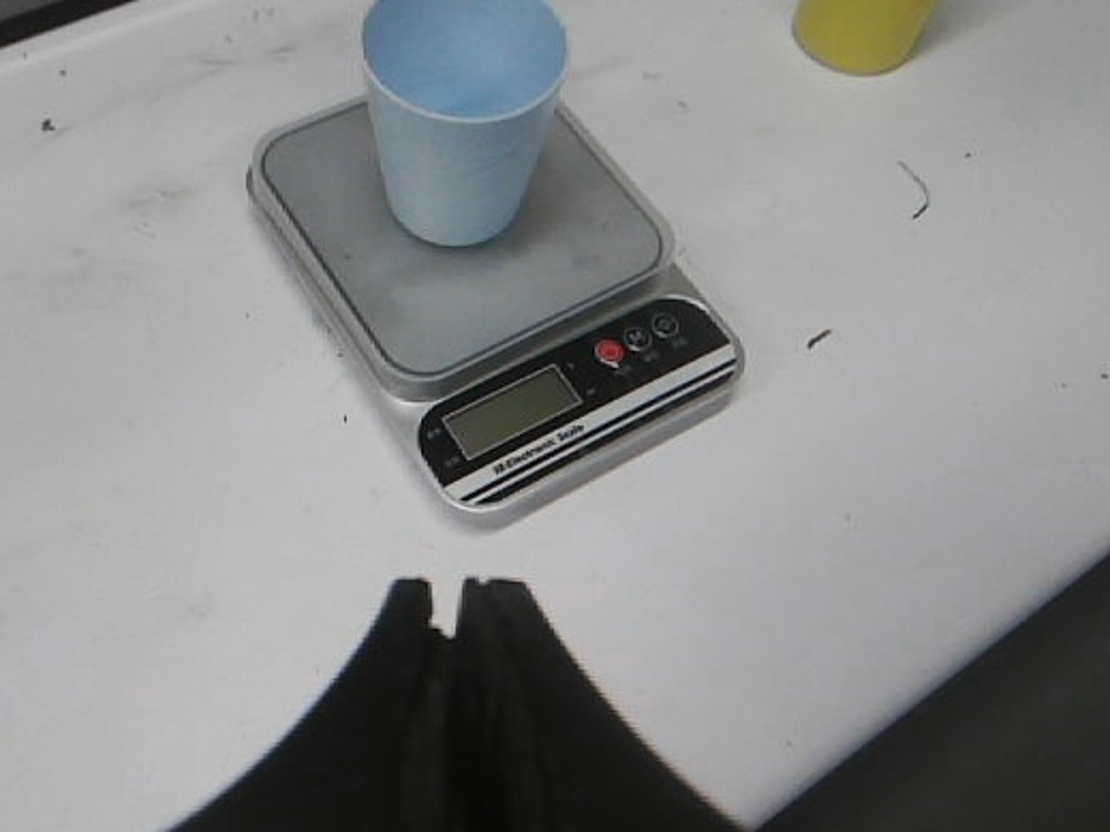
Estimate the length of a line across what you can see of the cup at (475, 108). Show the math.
Actual size ≈ 6.5 cm
Opposite edges: (371, 108), (555, 108)
Size in pixels = 555 - 371 = 184 px
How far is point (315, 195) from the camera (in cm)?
44.7
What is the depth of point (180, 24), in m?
0.55
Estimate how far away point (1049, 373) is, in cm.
46.9
